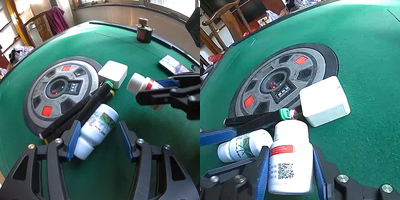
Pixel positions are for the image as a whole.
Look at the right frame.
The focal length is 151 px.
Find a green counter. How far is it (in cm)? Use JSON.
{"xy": [378, 72], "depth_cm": 17.1}
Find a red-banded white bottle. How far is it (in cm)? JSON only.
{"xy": [290, 160], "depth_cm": 9.8}
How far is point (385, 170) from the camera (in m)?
0.11
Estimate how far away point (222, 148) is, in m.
0.19
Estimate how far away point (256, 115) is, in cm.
21.5
